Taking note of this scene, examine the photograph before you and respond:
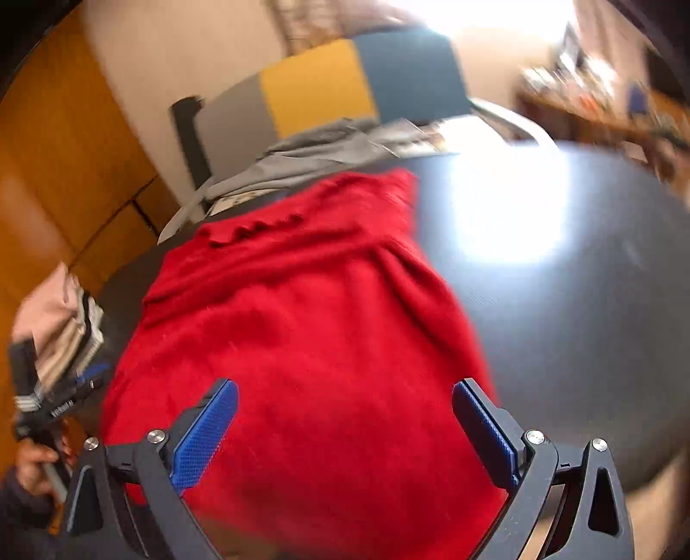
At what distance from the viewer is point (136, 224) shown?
1.035 metres

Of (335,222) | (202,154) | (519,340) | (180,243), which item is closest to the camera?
(519,340)

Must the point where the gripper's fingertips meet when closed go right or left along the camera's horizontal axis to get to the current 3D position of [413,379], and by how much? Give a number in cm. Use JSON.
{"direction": "right", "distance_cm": 4.5}

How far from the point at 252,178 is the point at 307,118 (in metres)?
0.323

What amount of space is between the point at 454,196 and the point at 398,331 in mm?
226

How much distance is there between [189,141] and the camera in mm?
971

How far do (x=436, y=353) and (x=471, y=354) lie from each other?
0.080 feet

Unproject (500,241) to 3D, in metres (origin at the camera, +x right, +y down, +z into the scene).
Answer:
(0.163, -0.062, 0.237)

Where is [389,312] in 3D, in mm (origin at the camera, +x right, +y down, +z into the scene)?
(36, 9, 206)

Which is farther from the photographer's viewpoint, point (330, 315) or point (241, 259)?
point (241, 259)

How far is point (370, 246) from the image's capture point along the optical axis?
0.816ft

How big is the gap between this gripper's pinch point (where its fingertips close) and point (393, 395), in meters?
0.053

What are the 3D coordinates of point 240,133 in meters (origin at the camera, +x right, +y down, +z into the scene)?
(-0.432, -0.701, 0.892)

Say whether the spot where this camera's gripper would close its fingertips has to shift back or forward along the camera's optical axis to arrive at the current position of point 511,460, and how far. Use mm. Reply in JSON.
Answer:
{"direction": "back", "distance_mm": 70}

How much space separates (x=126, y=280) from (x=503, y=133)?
1252 mm

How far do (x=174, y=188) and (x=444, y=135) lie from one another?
157.4cm

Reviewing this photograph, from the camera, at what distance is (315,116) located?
2.708ft

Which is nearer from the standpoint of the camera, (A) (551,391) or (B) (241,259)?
(A) (551,391)

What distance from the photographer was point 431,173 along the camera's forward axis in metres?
0.372

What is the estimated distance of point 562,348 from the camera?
149 millimetres

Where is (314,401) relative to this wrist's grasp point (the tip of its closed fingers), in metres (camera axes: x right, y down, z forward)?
(-0.021, 0.034, 0.046)

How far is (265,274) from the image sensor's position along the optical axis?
0.270 meters

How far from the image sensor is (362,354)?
189mm

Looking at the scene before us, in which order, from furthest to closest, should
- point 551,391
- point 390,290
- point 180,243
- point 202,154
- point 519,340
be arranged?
point 202,154, point 180,243, point 390,290, point 519,340, point 551,391

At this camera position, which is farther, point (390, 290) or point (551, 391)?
point (390, 290)

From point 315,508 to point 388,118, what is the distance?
1.062 meters

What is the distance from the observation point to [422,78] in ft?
2.255
